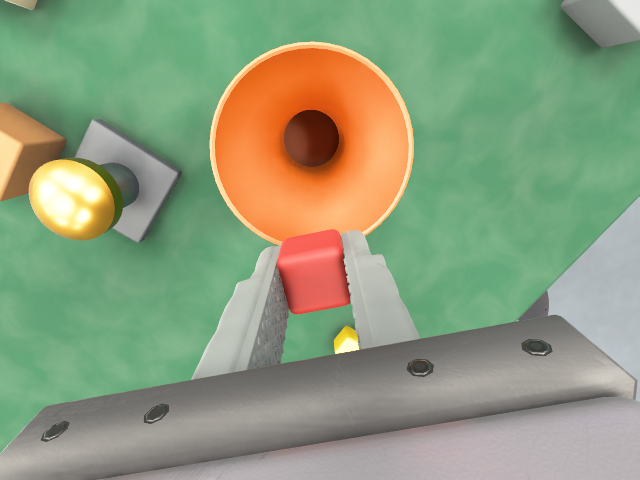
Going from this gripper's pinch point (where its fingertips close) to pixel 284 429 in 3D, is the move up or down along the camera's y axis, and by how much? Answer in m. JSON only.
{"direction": "down", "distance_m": 0.021}

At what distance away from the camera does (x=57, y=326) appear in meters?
0.419

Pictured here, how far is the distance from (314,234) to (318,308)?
36mm

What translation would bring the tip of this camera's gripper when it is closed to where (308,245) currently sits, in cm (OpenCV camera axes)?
(-0.3, -0.8, -2.3)

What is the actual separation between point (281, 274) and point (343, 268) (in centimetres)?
2.7

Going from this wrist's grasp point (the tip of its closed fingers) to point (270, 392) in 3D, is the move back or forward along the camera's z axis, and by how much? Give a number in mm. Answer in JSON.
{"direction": "back", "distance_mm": 118}

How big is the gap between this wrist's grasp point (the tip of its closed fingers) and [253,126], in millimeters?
112

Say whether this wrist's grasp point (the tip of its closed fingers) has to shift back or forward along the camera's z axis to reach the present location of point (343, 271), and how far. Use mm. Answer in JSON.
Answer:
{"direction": "back", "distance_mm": 28}

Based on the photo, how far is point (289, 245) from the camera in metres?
0.168

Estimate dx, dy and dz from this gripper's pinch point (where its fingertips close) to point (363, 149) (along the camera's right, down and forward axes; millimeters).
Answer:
(33, -75, 74)

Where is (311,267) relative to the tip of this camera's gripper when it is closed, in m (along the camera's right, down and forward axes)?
(-0.002, 0.002, -0.029)

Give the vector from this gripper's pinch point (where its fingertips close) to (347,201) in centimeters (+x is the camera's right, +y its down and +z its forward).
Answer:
(2.2, -3.8, 7.3)

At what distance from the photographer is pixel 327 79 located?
229 mm

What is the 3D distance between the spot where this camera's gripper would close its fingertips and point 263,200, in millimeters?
83

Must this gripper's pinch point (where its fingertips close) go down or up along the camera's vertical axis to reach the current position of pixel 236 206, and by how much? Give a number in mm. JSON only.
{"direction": "up", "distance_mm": 31}

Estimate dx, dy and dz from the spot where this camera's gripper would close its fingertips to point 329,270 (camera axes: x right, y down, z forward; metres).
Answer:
(0.006, 0.003, -0.029)

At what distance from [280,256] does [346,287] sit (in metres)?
0.032

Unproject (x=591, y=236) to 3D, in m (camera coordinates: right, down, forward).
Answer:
(0.300, -0.004, 0.399)

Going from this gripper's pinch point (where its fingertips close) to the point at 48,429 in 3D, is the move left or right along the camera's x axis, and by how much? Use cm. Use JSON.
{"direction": "left", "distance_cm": 5.1}

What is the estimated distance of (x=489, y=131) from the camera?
358 mm
